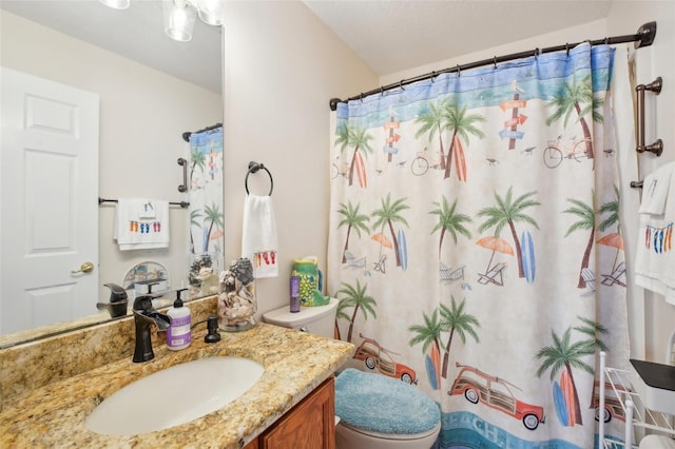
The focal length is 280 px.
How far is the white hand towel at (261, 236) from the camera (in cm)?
127.9
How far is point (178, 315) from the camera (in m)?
0.934
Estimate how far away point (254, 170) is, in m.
1.293
